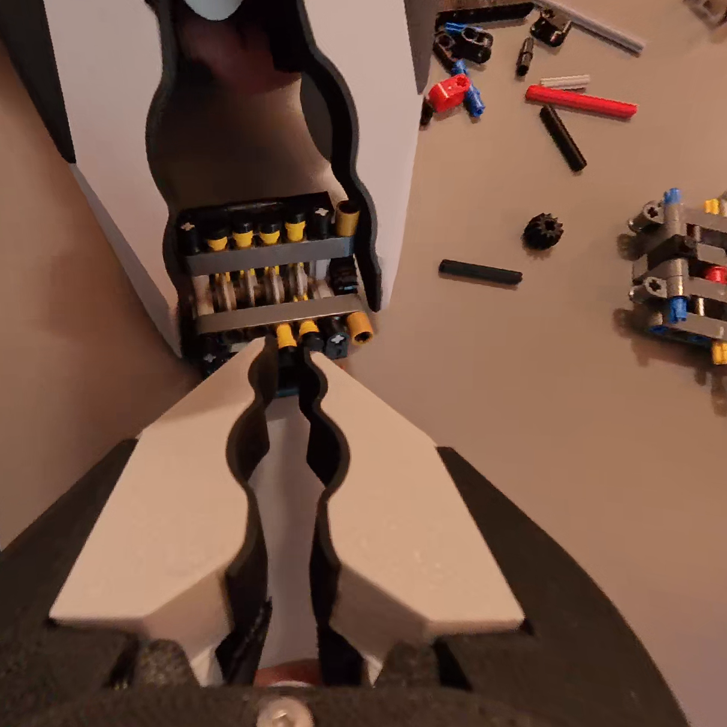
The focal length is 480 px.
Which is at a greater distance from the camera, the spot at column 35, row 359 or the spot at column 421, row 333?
I'd go with the spot at column 421, row 333.

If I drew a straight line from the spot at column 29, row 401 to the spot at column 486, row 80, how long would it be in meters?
Best guess: 0.223 meters.

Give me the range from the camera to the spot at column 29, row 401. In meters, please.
I'd estimate 0.142 meters.

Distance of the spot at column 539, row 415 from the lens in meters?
0.186 meters or so.

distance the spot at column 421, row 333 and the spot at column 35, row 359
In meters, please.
I get 0.135 meters.

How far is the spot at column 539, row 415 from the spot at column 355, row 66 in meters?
Roughly 0.128 meters.

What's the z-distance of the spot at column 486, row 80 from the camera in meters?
Around 0.226 meters.

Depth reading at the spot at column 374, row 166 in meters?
0.142 meters from the camera.

